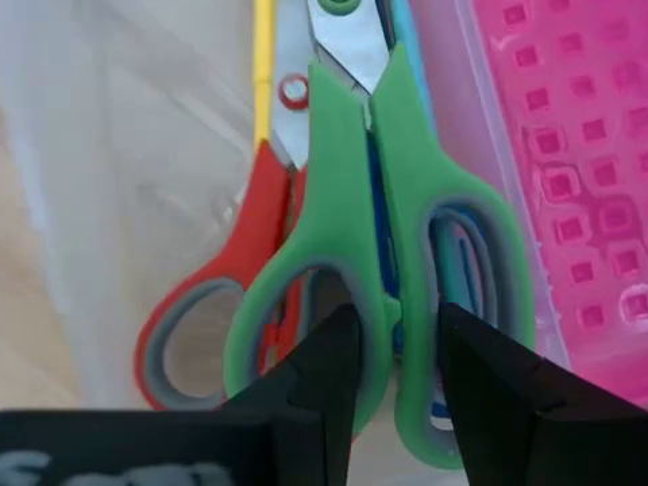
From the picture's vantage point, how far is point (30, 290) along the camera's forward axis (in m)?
0.151

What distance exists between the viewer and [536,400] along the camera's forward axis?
0.191 ft

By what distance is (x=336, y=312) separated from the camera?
9.8cm

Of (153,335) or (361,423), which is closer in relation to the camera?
(361,423)

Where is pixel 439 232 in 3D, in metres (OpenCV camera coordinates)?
(0.028, -0.002, 0.103)

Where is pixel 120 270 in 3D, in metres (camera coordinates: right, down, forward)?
(-0.069, 0.009, 0.153)

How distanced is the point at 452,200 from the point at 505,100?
0.237ft

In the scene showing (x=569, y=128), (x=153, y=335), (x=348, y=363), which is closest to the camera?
(x=348, y=363)

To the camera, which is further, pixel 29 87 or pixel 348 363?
pixel 29 87

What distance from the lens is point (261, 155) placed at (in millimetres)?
136

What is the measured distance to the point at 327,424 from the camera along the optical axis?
0.060 meters

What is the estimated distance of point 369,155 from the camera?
99mm

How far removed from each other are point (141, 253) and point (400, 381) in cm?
10.0

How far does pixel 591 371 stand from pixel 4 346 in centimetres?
19.6

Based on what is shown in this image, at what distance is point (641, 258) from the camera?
0.141 m

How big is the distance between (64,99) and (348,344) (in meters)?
0.138

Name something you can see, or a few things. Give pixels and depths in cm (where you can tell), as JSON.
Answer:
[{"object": "red-handled scissors", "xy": [223, 292]}, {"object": "green-handled scissors", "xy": [351, 257], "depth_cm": 9.7}]

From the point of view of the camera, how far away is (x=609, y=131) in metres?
0.144
